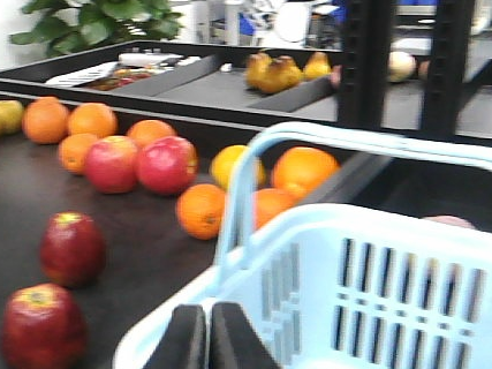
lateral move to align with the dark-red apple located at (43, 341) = Left by 0.13 meters.
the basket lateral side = Right.
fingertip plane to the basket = 0.30 meters.
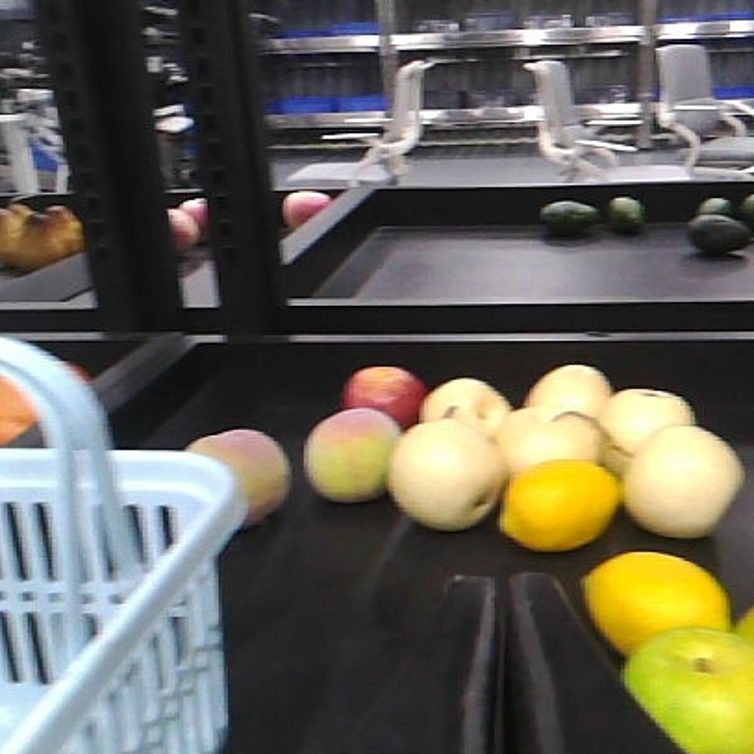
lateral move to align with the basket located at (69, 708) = Left by 0.14 meters.
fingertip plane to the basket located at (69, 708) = 0.15 meters.
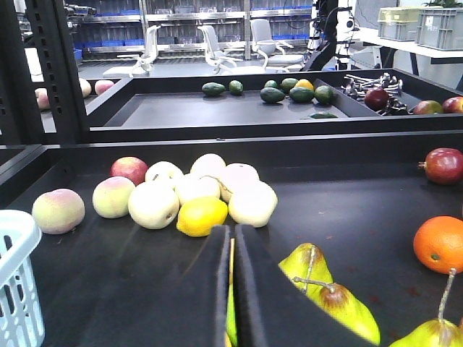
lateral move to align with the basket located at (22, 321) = Left by 0.21 meters.
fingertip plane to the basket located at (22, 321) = 0.18 meters.
